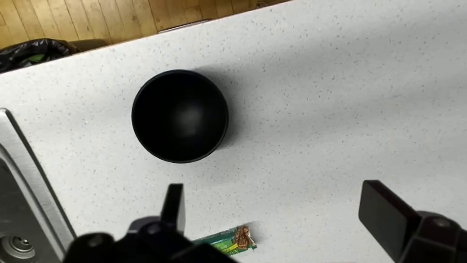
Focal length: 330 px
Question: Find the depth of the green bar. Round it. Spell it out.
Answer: fifty-six centimetres

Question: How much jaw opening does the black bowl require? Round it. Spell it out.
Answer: twelve centimetres

